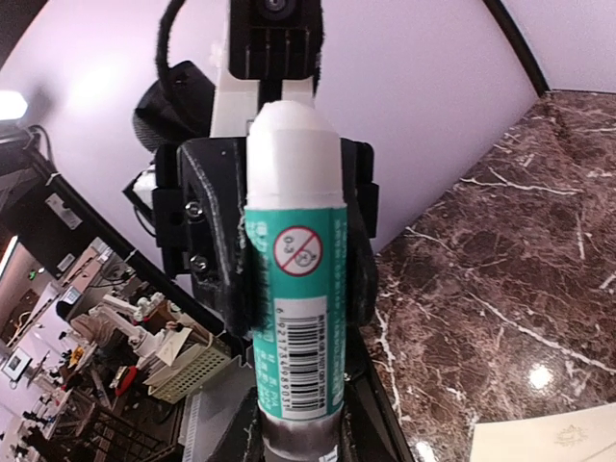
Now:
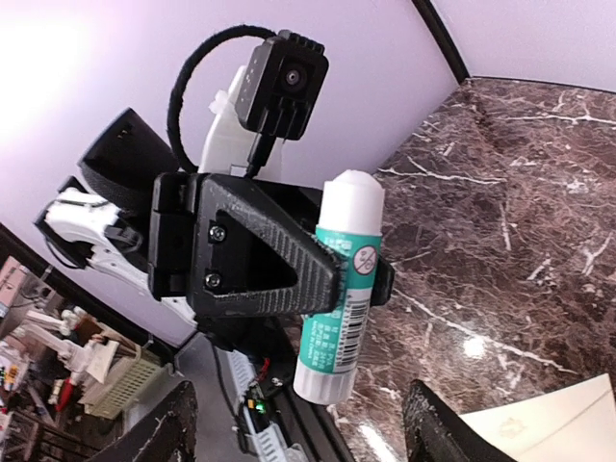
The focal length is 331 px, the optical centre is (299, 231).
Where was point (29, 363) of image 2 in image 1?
[95, 347]
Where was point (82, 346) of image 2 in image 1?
[153, 333]
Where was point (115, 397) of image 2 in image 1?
[180, 383]
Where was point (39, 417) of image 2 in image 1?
[97, 399]
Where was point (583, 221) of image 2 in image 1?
out of view
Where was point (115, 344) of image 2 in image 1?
[189, 330]
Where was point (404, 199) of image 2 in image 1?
[484, 208]
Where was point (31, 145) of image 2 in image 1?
[125, 136]
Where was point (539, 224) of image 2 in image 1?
[612, 234]
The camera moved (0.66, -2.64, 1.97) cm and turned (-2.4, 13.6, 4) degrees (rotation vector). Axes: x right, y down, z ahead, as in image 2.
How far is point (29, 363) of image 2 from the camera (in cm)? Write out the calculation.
Same point in image 1: (95, 347)
Lens distortion: too large to triangulate
Estimated depth: about 227.3 cm
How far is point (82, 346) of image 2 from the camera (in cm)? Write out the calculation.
Same point in image 1: (153, 333)
Lens distortion: too large to triangulate
Estimated depth: about 106.6 cm
